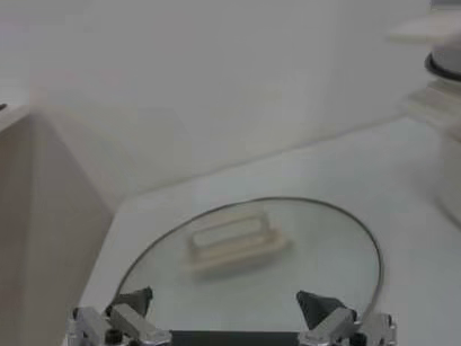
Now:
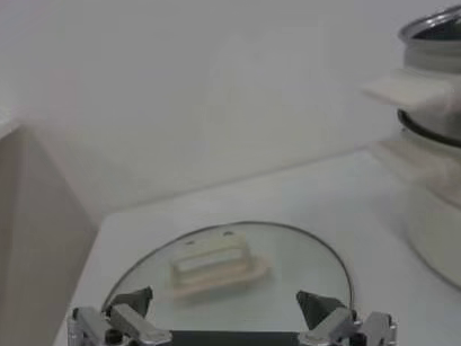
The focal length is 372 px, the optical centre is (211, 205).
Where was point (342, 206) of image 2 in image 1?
[366, 177]
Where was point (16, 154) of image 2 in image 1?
[30, 141]
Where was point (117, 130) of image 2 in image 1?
[130, 111]
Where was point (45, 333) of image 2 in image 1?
[67, 322]
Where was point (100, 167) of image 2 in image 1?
[115, 150]
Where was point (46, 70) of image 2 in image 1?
[56, 52]
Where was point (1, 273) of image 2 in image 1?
[21, 262]
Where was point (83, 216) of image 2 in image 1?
[100, 202]
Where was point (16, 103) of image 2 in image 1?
[28, 87]
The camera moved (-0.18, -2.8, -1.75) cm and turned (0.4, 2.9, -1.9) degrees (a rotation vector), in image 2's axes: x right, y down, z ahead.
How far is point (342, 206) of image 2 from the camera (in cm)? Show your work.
Same point in image 1: (366, 177)
Lens distortion: small
Corrected for the turn = (366, 177) rotated by (-0.4, -2.9, 1.9) degrees = (345, 185)
Disparity in y = 185 - 206 = -21 px
Pixels from centre = 185 - 205 = -20 px
Depth = (focal length * move down - pixels from centre * move ahead) / disparity = (372 * (-2.8) - (-20) * (-1.75)) / (-21) = (-1041.6 - 35) / (-21) = -1076.6 / (-21) = 51.3 cm
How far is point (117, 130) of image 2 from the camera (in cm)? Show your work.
Same point in image 1: (130, 111)
Lens distortion: small
Corrected for the turn = (130, 111) rotated by (-0.4, -2.9, 1.9) degrees = (113, 110)
Disparity in y = 110 - 130 = -20 px
Pixels from centre = 110 - 205 = -95 px
Depth = (focal length * move down - pixels from centre * move ahead) / disparity = (372 * (-2.8) - (-95) * (-1.75)) / (-20) = (-1041.6 - 166.25) / (-20) = -1207.85 / (-20) = 60.4 cm
